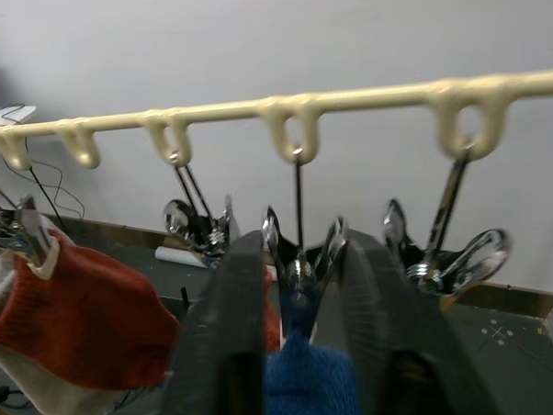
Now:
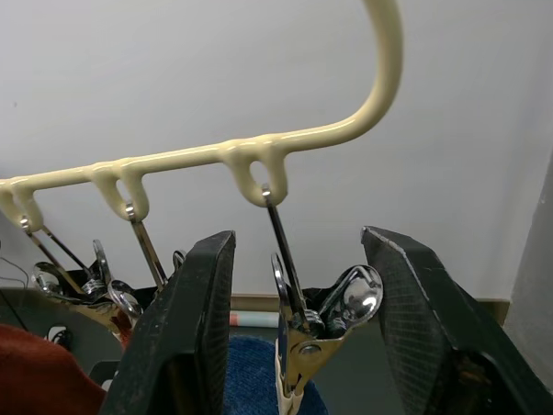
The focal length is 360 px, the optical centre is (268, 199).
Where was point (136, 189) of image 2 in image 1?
moved
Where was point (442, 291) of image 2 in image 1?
on the gripper
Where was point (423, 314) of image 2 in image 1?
on the gripper
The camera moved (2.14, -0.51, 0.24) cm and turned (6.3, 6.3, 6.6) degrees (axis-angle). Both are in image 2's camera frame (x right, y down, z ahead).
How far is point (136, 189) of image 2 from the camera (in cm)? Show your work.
Same point in image 1: it moved, so can't triangulate
Depth by eye ≈ 13.4 cm
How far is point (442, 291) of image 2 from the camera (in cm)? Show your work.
Same point in image 1: it moves with the camera, so can't triangulate
Depth by eye ≈ 6.8 cm
